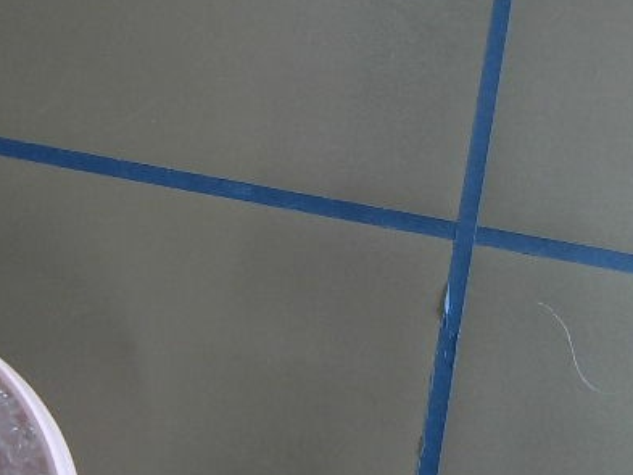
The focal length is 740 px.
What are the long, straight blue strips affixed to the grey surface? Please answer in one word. Tape
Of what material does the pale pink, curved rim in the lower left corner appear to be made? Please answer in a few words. Smooth plastic, apparently
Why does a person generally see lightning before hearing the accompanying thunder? Light travels through air much faster than sound does.
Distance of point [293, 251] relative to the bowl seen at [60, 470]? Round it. Somewhere around 16 centimeters.
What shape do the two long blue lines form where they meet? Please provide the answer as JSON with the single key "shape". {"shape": "cross"}
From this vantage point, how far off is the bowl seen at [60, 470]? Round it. It's about 29 centimeters away.
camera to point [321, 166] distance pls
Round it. Roughly 40 centimeters.
